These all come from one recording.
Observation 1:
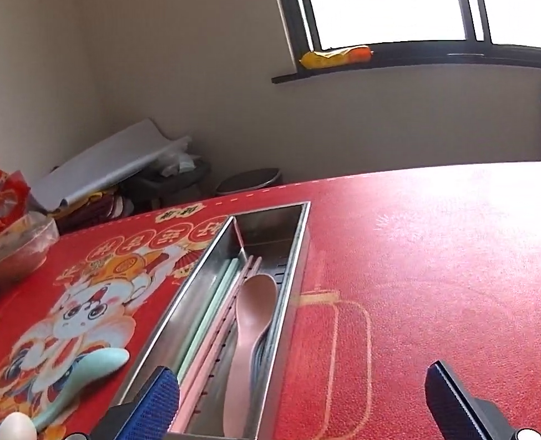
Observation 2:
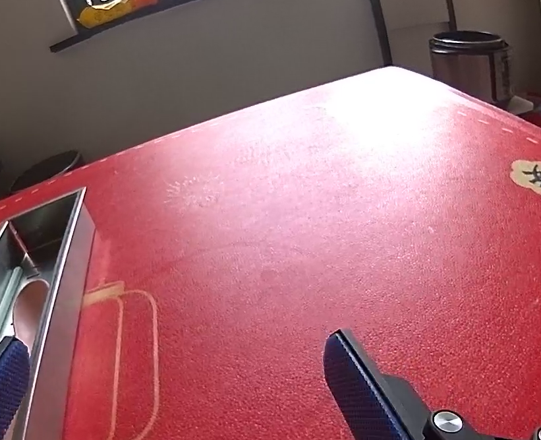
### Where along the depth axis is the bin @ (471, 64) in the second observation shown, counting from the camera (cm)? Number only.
100.7

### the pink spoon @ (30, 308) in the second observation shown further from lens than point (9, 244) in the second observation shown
No

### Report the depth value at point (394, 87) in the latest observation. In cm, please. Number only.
51.0

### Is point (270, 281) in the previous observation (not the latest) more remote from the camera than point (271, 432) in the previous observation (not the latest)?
Yes

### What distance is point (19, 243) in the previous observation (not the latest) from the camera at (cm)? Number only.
59.6

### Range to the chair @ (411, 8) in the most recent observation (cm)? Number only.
126.5

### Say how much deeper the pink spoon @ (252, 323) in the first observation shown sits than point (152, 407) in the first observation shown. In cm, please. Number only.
15.2

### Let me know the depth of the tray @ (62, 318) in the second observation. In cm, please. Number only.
22.4

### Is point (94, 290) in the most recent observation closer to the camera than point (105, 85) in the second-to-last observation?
Yes

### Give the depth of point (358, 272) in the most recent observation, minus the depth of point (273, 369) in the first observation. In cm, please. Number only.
7.3

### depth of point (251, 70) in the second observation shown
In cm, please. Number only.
123.8

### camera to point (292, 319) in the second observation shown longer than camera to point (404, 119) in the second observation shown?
No

